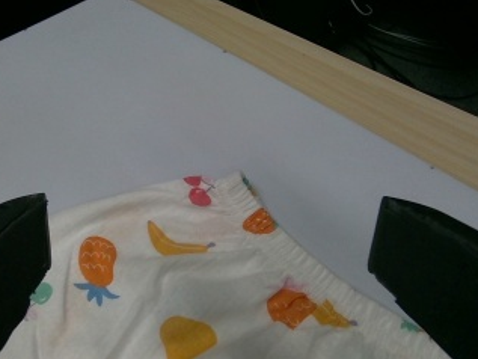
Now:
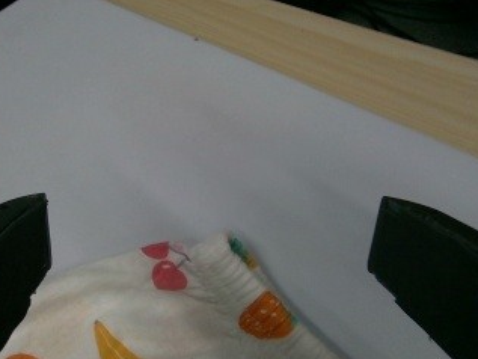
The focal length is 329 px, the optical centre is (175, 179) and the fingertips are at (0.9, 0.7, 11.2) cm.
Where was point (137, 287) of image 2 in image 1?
[178, 201]
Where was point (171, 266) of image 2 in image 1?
[201, 191]
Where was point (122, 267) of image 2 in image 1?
[170, 189]
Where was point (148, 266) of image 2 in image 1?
[187, 189]
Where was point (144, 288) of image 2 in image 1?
[182, 203]
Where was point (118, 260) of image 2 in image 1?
[166, 184]
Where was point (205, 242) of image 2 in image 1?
[226, 176]
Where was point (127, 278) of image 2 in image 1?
[172, 195]
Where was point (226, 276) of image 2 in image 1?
[237, 197]
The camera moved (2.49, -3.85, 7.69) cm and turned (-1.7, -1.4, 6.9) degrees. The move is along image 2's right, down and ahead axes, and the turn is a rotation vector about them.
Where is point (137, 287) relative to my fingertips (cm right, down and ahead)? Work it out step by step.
In image 1: (178, 201)
Lens distortion: small
Without the rotation = (178, 201) rotated by (1.7, 1.4, -6.9) degrees = (188, 190)
Parallax in y = 190 − 287 = -97 px
Pixels from centre = 190 − 179 = 11 px
Depth = (focal length × move down − pixels from centre × move ahead) / parallax = (329 × (-3.85) − 11 × 7.69) / (-97) = (-1266.65 − 84.59) / (-97) = -1351.24 / (-97) = 13.9 cm
Right of the camera = (x − centre x) × depth / focal length = (137 − 175) × 13.9 / 329 = -1.6 cm
Down from the camera = (y − centre y) × depth / focal length = (287 − 179) × 13.9 / 329 = 4.6 cm
From the fingertips = (right, down, depth) − fingertips = (-1.6, 4.6, 13.9) − (0.9, 0.7, 11.2) = (-2.5, 3.9, 2.7) cm
Would the fingertips close on that exact spot? no
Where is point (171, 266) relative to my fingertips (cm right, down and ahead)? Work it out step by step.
In image 1: (201, 191)
Lens distortion: small
Without the rotation = (201, 191) rotated by (1.7, 1.4, -6.9) degrees = (210, 178)
Parallax in y = 178 − 266 = -88 px
Pixels from centre = 178 − 179 = -1 px
Depth = (focal length × move down − pixels from centre × move ahead) / parallax = (329 × (-3.85) − (-1) × 7.69) / (-88) = (-1266.65 − (-7.69)) / (-88) = -1258.96 / (-88) = 14.3 cm
Right of the camera = (x − centre x) × depth / focal length = (171 − 175) × 14.3 / 329 = -0.2 cm
Down from the camera = (y − centre y) × depth / focal length = (266 − 179) × 14.3 / 329 = 3.8 cm
From the fingertips = (right, down, depth) − fingertips = (-0.2, 3.8, 14.3) − (0.9, 0.7, 11.2) = (-1.1, 3.1, 3.1) cm
Would the fingertips close on that exact spot? no
